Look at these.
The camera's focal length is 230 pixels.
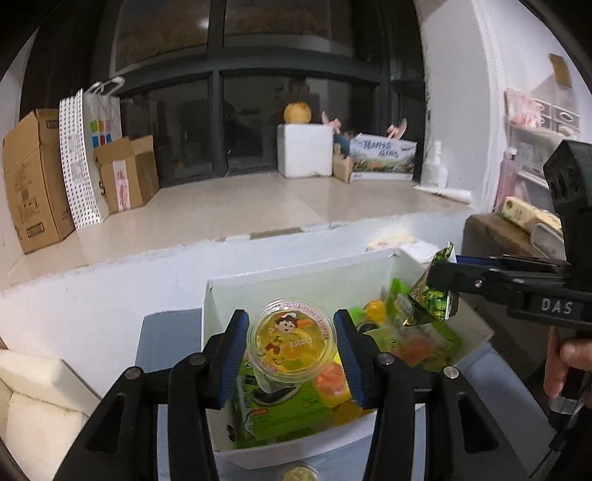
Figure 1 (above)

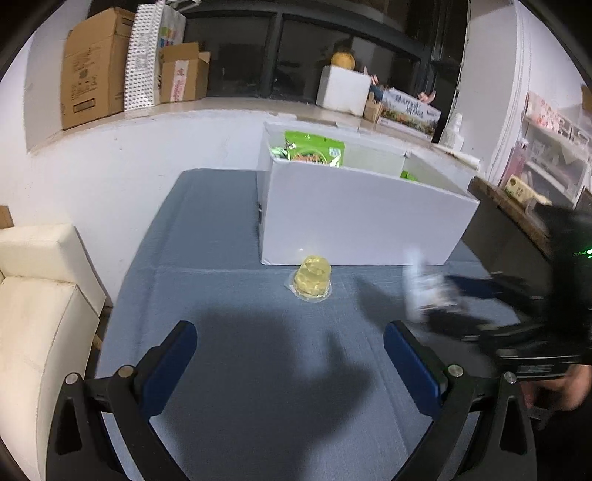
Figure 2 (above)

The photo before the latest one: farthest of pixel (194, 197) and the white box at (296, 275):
pixel (194, 197)
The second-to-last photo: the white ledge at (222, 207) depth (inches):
19.0
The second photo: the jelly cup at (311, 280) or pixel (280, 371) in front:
pixel (280, 371)
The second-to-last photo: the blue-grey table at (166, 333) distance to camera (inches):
13.1
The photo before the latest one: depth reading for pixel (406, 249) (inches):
14.7
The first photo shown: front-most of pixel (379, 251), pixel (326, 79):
pixel (379, 251)
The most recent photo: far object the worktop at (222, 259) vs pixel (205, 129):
pixel (205, 129)
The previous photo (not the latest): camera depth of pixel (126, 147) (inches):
17.5
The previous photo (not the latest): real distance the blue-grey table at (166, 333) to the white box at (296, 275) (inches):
9.8
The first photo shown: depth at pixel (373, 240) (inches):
17.3
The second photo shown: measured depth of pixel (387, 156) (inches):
14.9
